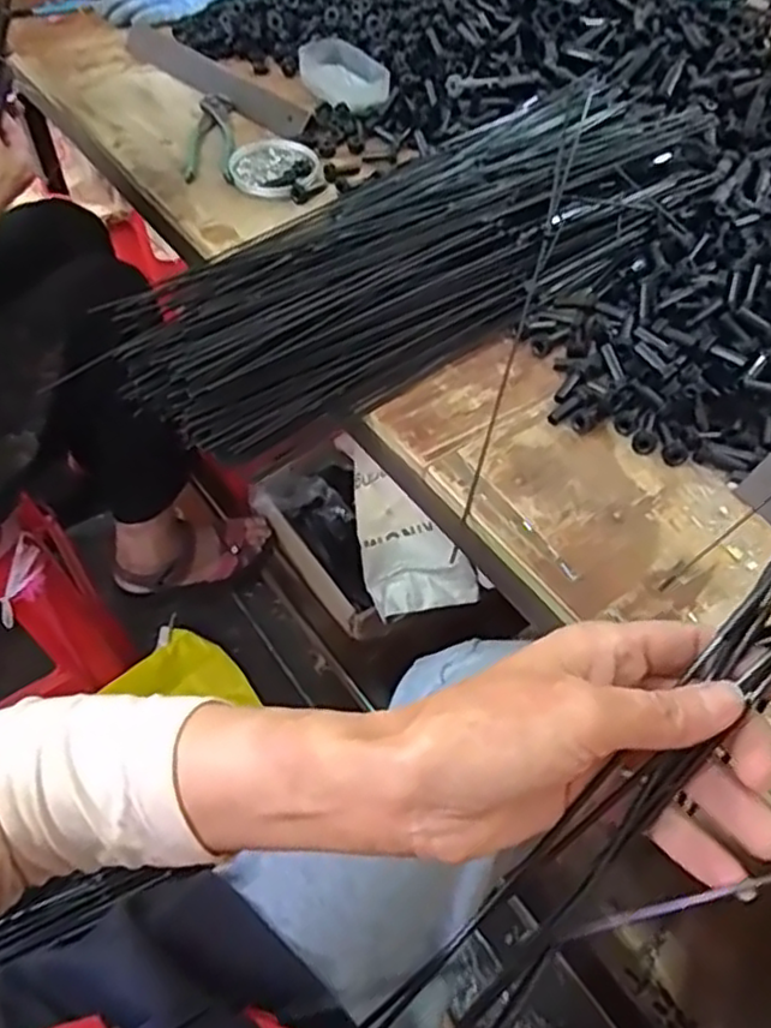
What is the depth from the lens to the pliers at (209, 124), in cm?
82.5
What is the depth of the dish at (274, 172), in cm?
80.3
